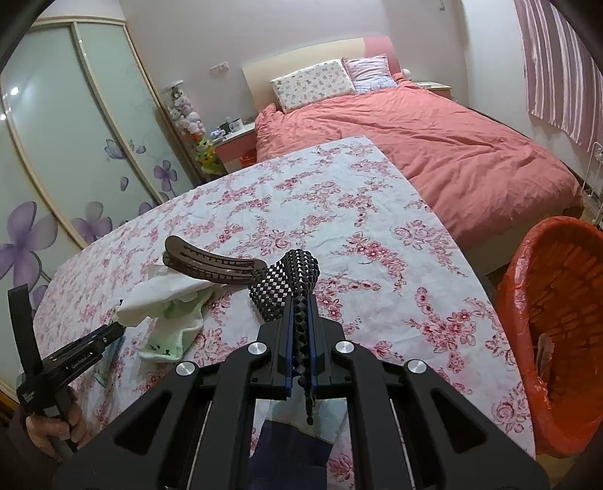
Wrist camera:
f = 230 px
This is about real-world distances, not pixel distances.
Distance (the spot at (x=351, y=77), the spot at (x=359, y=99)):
0.4 meters.
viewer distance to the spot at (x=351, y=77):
1.6 meters.
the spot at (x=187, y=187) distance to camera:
2.0 meters.
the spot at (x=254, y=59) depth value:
1.6 meters.
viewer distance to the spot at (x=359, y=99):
1.5 meters.
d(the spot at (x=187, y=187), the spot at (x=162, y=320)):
2.1 meters.
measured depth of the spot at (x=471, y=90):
1.8 meters.
